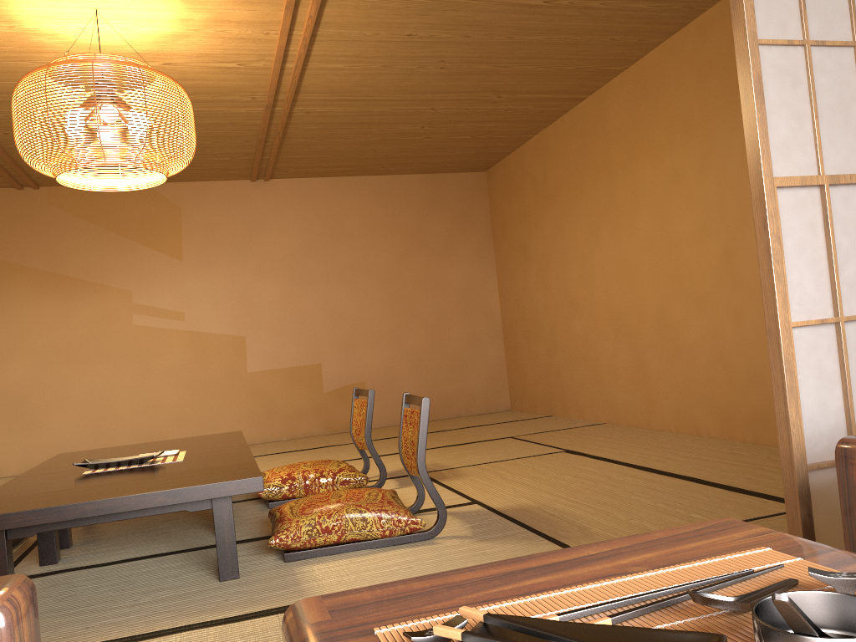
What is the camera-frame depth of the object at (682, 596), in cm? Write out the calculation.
Edges: (601, 623), (781, 564)
Actual size parallel to the image plane ≈ 15.9 cm
Apparent size = √((781 - 601)² + (623 - 564)²) = 189 px
Focal length ≈ 740 px
Depth = focal length × actual size / apparent size = 740 × 15.9 / 189 = 62.3 cm
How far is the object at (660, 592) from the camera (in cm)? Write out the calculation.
Edges: (542, 618), (753, 572)
Actual size parallel to the image plane ≈ 18.4 cm
Apparent size = √((753 - 542)² + (618 - 572)²) = 216 px
Depth = focal length × actual size / apparent size = 740 × 18.4 / 216 = 63.0 cm
